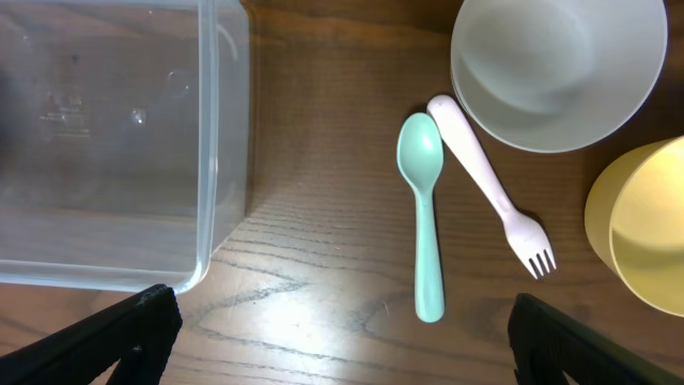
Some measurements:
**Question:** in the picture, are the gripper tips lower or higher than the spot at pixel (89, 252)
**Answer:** Lower.

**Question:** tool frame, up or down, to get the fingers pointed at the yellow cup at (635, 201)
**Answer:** Down.

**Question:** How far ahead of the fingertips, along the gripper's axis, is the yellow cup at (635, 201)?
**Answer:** 0.154 meters.

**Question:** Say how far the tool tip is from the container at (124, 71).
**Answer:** 0.265 meters.

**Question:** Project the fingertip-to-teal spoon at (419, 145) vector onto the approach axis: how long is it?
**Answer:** 0.171 meters.

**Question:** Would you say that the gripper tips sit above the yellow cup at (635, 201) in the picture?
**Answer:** No.

